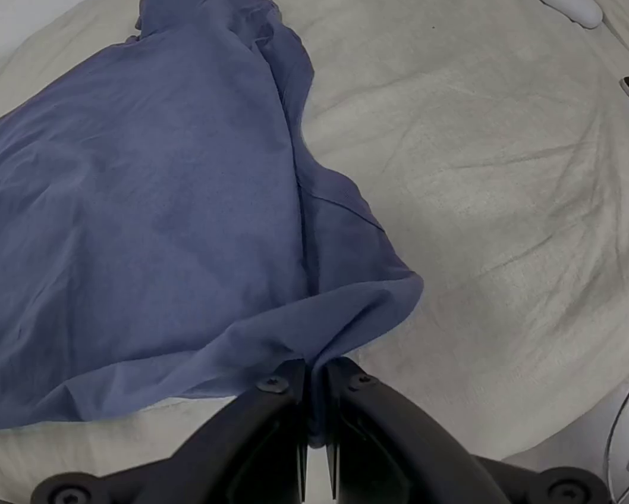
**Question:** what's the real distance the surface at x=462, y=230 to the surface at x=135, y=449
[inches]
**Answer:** 9.0

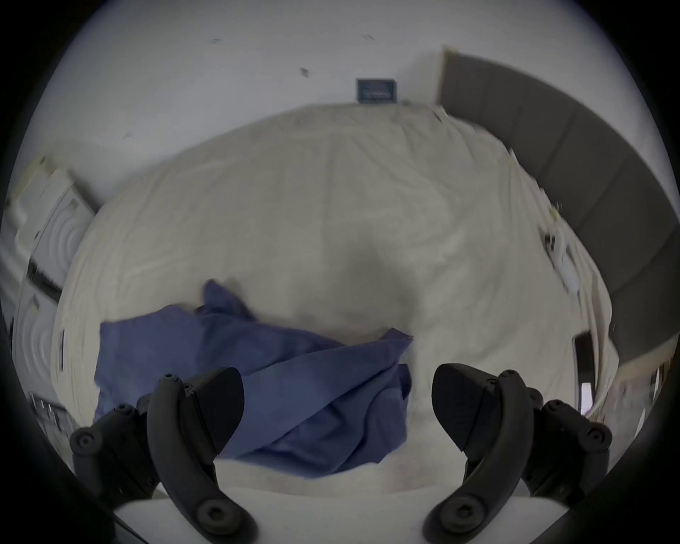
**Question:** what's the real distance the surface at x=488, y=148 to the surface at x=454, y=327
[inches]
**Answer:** 17.9

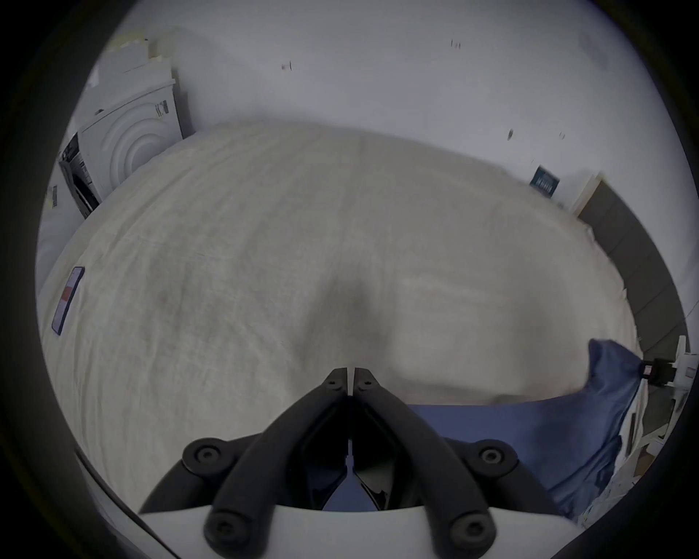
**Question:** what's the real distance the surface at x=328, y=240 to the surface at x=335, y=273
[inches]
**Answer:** 2.1

